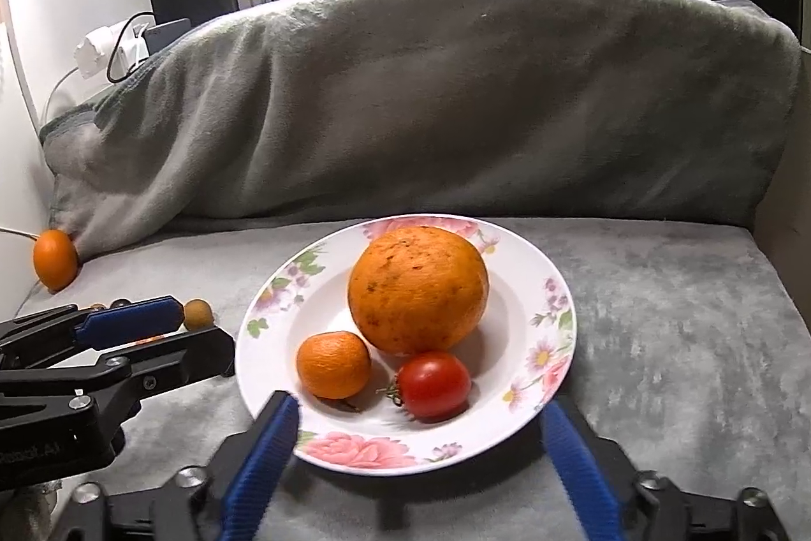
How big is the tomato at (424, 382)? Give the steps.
Physical span ≈ 3.3 cm
Edge pixels: (397, 373), (467, 397)
Apparent span = √((467 − 397)² + (397 − 373)²) = 74 px
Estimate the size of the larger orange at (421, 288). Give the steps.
Physical span ≈ 6.8 cm
Edge pixels: (348, 298), (488, 280)
Apparent span = √((488 − 348)² + (298 − 280)²) = 141 px
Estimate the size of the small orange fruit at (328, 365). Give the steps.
Physical span ≈ 3.7 cm
Edge pixels: (296, 370), (370, 361)
Apparent span = √((370 − 296)² + (370 − 361)²) = 75 px
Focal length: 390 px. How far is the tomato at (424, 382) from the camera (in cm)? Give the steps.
Distance = focal length × physical span / apparent span = 390 × 3.3 / 74 = 17.4 cm
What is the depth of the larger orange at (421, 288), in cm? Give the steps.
Distance = focal length × physical span / apparent span = 390 × 6.8 / 141 = 18.8 cm
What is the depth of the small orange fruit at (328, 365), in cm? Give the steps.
Distance = focal length × physical span / apparent span = 390 × 3.7 / 75 = 19.2 cm
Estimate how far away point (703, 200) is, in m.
0.256
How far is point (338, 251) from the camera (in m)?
0.256
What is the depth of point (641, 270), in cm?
23.9
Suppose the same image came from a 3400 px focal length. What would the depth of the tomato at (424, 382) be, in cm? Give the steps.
Distance = focal length × physical span / apparent span = 3400 × 3.3 / 74 = 151.6 cm
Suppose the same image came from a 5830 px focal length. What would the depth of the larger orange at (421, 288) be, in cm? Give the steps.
Distance = focal length × physical span / apparent span = 5830 × 6.8 / 141 = 281.2 cm
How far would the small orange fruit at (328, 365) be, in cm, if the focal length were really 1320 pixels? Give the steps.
Distance = focal length × physical span / apparent span = 1320 × 3.7 / 75 = 65.1 cm
